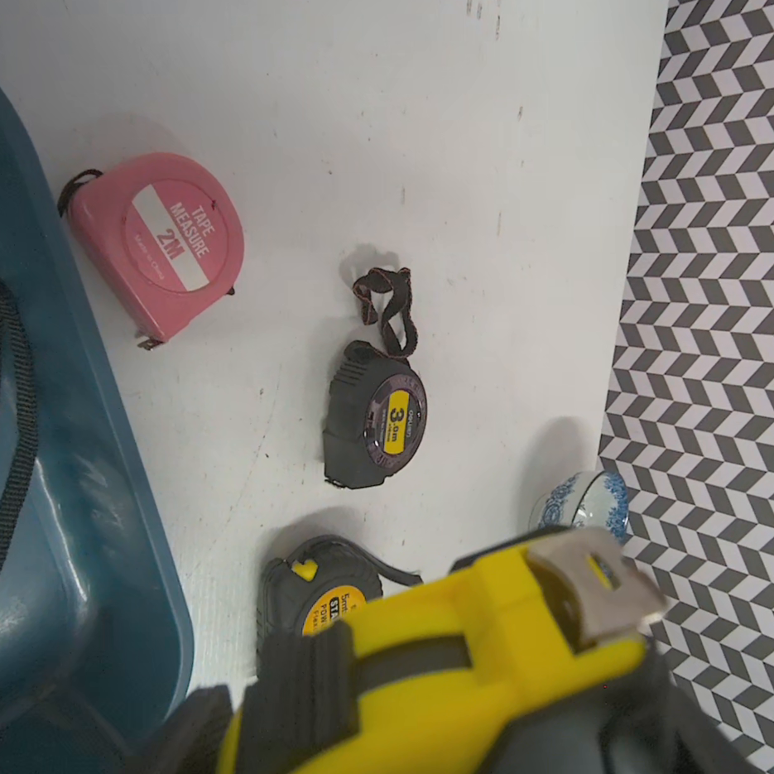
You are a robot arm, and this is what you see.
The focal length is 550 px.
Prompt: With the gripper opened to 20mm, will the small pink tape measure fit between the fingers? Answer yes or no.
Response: no

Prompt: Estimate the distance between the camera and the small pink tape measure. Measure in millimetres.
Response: 231

